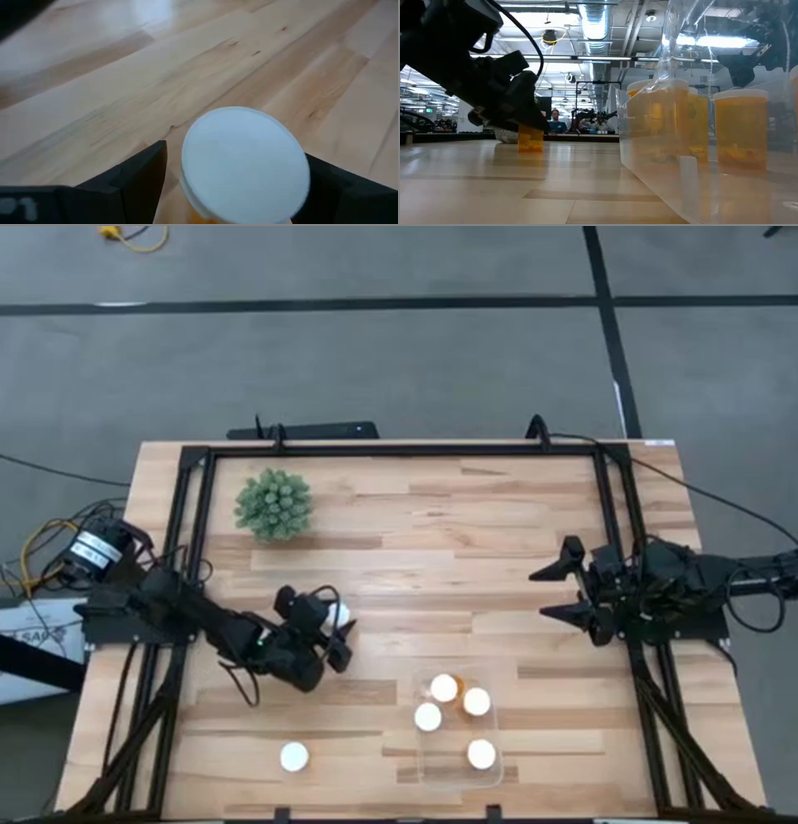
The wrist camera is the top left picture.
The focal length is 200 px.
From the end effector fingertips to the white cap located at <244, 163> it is 39 mm.
